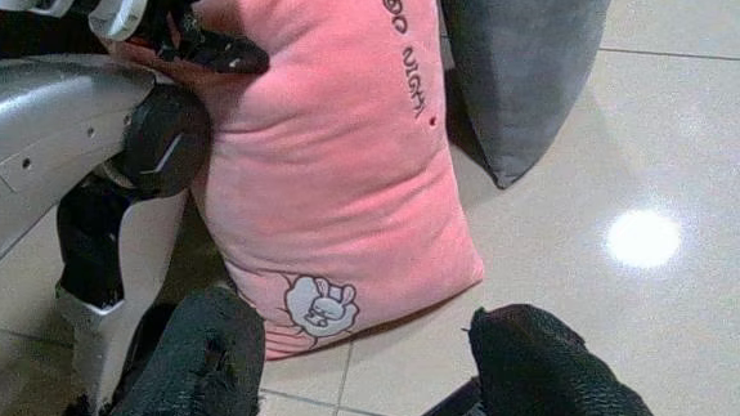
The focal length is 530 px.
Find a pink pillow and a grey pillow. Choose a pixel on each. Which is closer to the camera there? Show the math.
Pink pillow: at (326, 193), depth ≈ 44.3 cm
Grey pillow: at (524, 26), depth ≈ 49.6 cm
Compare the depths: 44.3 < 49.6
Answer: pink pillow
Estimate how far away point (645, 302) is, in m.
0.571
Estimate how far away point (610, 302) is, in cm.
57.5
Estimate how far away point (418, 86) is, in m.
0.442
